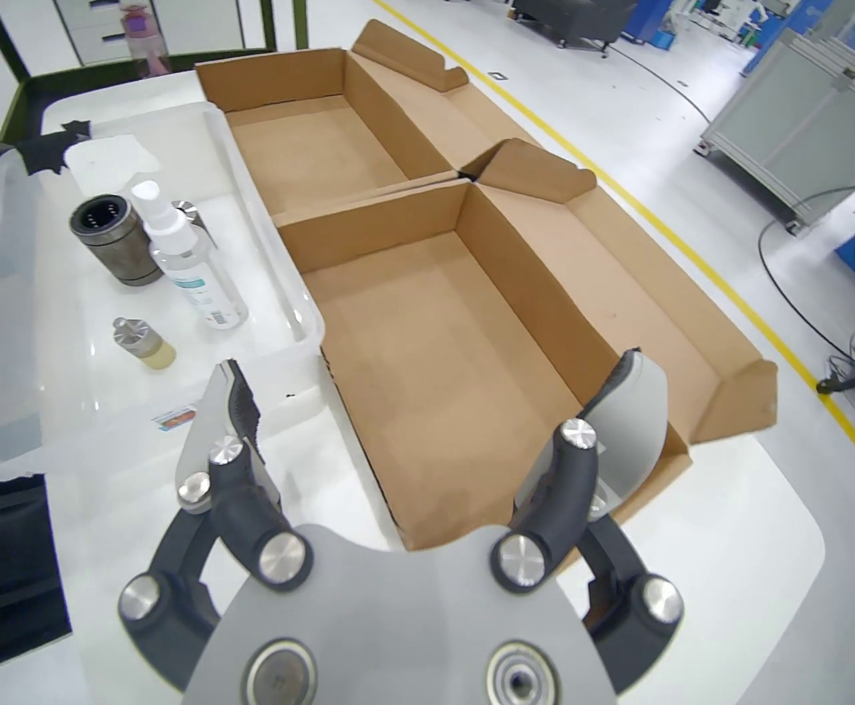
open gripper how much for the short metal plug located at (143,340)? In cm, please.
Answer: 2.6 cm
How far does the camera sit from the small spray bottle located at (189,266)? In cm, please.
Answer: 22.5 cm
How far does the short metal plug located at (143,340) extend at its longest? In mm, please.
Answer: 55 mm
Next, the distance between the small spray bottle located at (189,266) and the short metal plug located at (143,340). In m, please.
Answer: 0.078 m
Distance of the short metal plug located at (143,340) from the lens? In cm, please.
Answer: 24.5 cm
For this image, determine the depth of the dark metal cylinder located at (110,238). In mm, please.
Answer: 259 mm
